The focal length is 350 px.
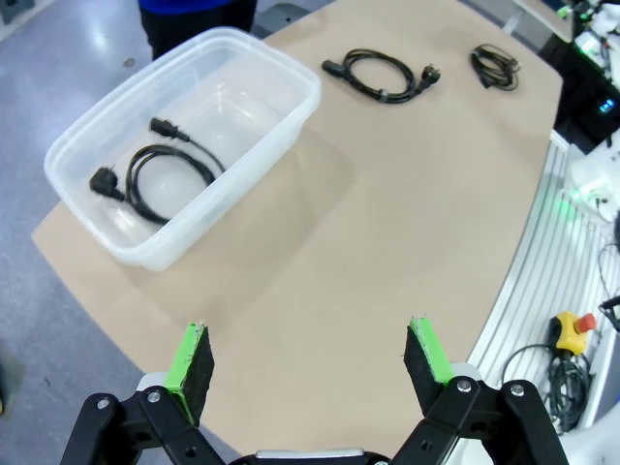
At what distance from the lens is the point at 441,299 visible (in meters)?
0.46

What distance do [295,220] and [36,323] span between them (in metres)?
1.34

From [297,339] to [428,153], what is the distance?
0.37 metres

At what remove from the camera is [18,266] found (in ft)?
3.88

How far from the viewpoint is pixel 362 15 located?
698mm

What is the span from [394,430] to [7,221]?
71.56 inches

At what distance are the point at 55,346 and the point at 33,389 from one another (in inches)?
9.07

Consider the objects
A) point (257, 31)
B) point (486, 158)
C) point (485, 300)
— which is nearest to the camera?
point (485, 300)

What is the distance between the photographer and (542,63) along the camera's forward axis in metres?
0.79

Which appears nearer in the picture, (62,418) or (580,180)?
(580,180)

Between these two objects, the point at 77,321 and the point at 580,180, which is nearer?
the point at 580,180

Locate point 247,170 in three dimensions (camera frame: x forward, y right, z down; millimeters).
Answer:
(380, -68, -76)

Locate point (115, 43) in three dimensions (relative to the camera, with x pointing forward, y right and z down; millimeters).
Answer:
(1752, -1235, -1254)

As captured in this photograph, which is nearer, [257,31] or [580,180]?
[580,180]

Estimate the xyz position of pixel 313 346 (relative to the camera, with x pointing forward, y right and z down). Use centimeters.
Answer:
(41.6, 0.5, 13.1)

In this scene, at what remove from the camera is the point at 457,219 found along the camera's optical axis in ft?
1.70

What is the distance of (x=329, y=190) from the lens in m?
0.50

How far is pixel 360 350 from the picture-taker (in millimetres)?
422

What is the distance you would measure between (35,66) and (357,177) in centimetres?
244.8

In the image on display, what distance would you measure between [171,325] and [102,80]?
1.88 meters

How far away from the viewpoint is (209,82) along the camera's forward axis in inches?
19.86

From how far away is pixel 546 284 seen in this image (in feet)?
2.20

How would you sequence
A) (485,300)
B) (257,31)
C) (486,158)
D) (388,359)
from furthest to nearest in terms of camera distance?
(257,31), (486,158), (485,300), (388,359)
